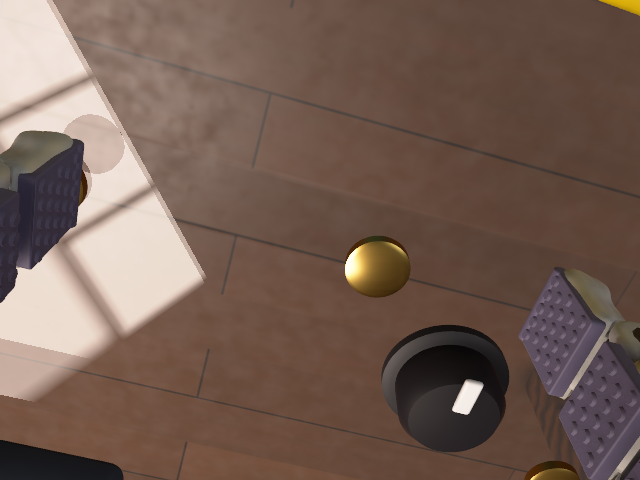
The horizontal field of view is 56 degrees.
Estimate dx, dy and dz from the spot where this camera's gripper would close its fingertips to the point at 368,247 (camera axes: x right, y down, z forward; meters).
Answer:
(0.021, 0.002, 0.103)

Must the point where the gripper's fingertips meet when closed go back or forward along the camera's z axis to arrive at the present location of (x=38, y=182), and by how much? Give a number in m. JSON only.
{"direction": "back", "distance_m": 0.031}

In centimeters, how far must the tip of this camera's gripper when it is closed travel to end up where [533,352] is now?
6.0

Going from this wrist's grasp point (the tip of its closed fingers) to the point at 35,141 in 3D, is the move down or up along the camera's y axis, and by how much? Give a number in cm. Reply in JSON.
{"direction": "up", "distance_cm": 2.2}

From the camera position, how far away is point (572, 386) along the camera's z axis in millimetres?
139

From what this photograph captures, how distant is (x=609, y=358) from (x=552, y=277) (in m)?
0.031

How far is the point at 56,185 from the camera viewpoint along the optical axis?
0.127 m

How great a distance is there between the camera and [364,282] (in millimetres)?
260

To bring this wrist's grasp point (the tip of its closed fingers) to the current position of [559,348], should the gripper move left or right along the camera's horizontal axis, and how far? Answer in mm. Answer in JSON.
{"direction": "right", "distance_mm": 56}

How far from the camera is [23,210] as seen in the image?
0.121m

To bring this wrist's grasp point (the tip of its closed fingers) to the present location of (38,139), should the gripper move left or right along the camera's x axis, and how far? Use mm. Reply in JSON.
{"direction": "left", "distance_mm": 60}

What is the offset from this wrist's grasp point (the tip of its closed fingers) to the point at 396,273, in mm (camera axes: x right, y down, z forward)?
(33, 13, 108)

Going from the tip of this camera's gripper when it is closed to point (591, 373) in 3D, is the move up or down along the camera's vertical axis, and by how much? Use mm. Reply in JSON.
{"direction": "down", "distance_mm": 27}

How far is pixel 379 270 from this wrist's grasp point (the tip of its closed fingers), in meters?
0.111

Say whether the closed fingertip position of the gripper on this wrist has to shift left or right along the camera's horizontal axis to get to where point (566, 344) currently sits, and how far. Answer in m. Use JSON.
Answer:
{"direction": "right", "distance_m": 0.057}

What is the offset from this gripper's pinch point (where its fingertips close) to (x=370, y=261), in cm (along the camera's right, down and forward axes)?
(2.2, 0.8, 10.6)

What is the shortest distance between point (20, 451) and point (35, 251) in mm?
234

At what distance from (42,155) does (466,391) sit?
0.193 metres

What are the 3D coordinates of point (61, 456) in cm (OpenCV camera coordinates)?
(-13.6, 11.4, 31.6)

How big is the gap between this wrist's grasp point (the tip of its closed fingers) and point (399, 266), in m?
0.112
